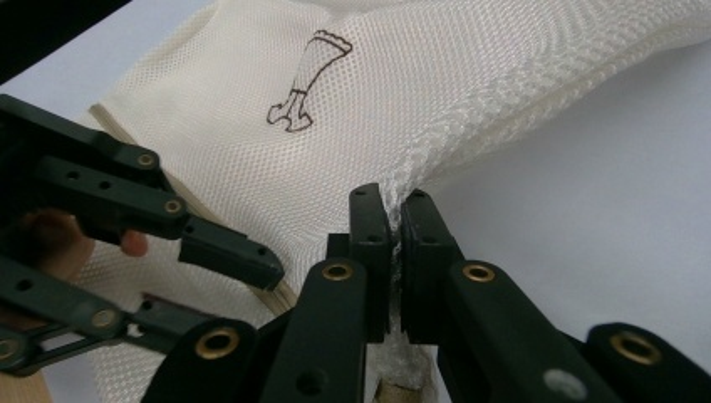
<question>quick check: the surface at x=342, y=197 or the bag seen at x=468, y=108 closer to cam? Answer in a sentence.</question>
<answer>The closer one is the bag seen at x=468, y=108.</answer>
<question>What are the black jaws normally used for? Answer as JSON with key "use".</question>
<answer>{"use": "gripping objects"}</answer>
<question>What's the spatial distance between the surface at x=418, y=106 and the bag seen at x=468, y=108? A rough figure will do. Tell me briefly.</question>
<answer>Best guess: 10 cm.</answer>
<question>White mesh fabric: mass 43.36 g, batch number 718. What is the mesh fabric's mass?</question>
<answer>43.36 g</answer>
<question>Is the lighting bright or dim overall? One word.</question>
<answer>Bright</answer>
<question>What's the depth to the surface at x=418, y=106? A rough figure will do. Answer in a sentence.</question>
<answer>It's roughly 20 cm from the lens.</answer>
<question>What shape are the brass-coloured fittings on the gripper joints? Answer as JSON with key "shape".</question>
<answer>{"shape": "round"}</answer>
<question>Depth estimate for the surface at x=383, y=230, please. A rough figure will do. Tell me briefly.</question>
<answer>Approximately 8 cm.</answer>
